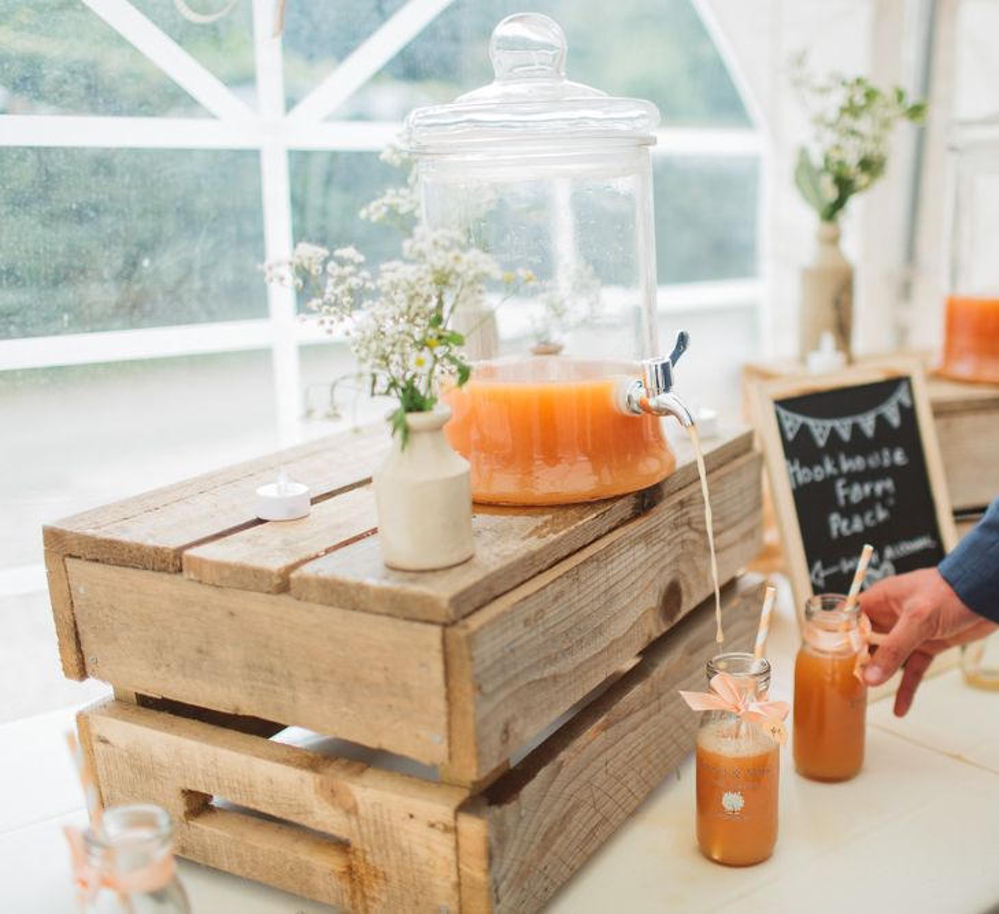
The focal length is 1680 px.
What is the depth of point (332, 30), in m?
1.465
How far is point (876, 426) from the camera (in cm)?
150.0
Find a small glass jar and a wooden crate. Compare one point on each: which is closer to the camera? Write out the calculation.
Small glass jar: pixel (737, 773), depth ~ 110.9 cm
Wooden crate: pixel (380, 621), depth ~ 99.9 cm
Depths: 99.9 < 110.9
Answer: wooden crate
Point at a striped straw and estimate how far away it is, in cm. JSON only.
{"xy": [85, 779], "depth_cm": 95.5}
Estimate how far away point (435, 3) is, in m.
1.528
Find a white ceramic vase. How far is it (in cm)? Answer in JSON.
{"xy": [424, 499], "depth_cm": 100.7}
